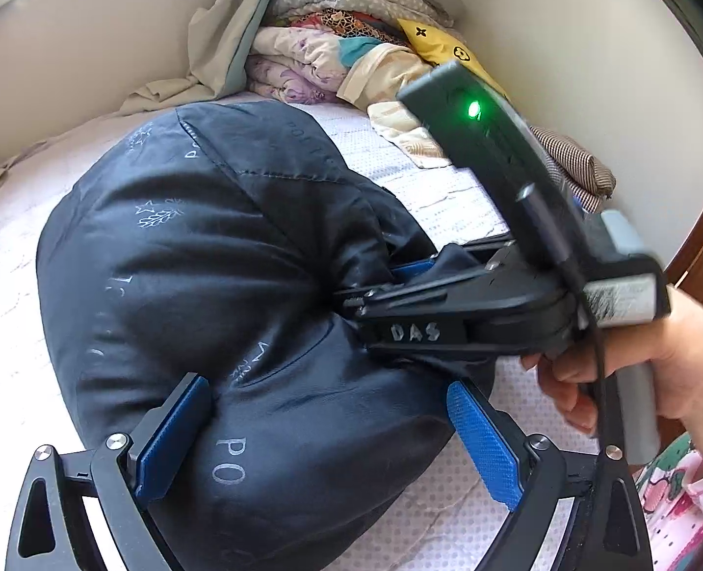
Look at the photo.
pixel x=554, y=223 range from camera:
77 mm
depth reading for pixel x=343, y=125:
501 mm
yellow pillow (x, y):
x=440, y=50
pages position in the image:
no pages in view
3D distance between pixel x=93, y=374 and the dark navy padded jacket at x=199, y=276:
70 mm
